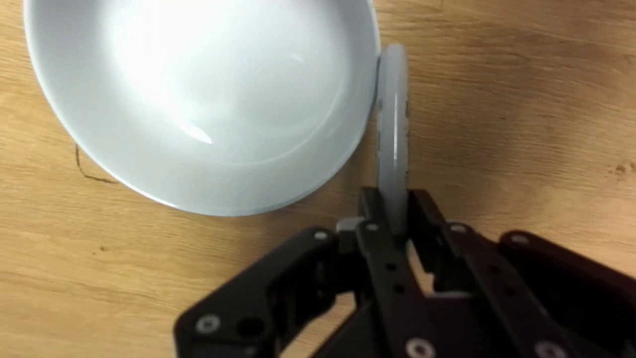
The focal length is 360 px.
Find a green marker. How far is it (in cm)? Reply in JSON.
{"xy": [393, 124], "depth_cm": 16.3}
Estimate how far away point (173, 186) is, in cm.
23.0
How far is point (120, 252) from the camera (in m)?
0.316
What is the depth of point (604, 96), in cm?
26.0
